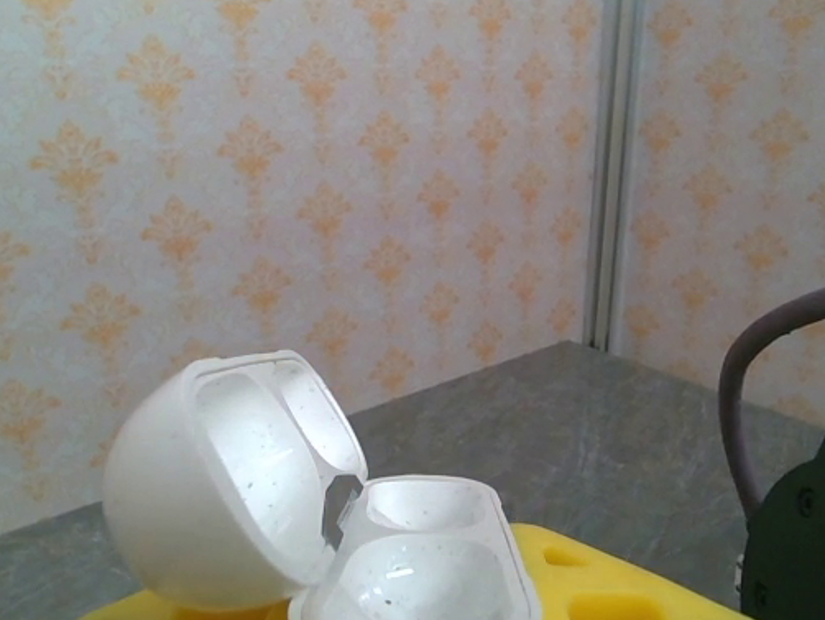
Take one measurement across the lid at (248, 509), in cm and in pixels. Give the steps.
True size ≈ 2.2 cm
Opposite edges: (168, 382), (299, 589)
Apparent size = √((299 − 168)² + (589 − 382)²) = 245 px
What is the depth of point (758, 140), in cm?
70.6
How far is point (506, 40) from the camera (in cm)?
70.9
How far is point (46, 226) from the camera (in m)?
0.485
